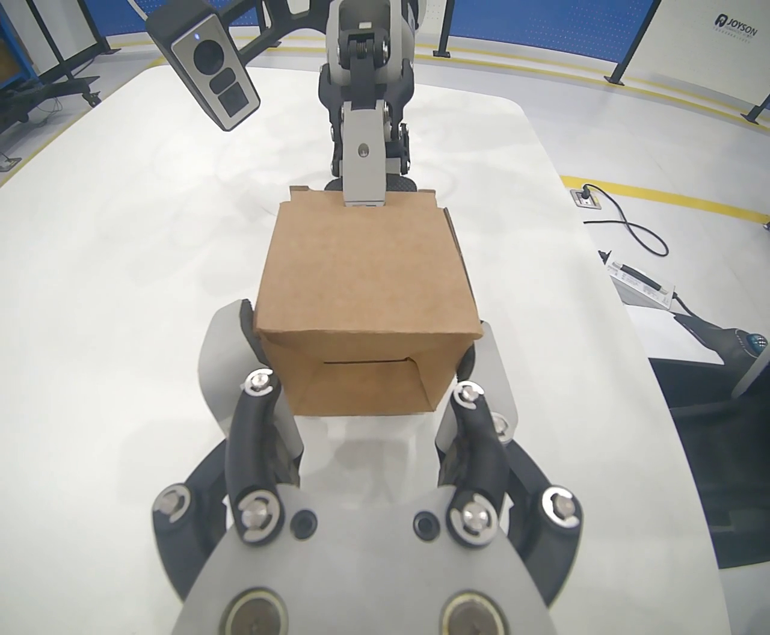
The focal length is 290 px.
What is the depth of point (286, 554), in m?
0.053
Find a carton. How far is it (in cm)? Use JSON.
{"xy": [361, 282], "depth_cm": 11.5}
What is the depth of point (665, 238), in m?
1.187
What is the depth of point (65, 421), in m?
0.151
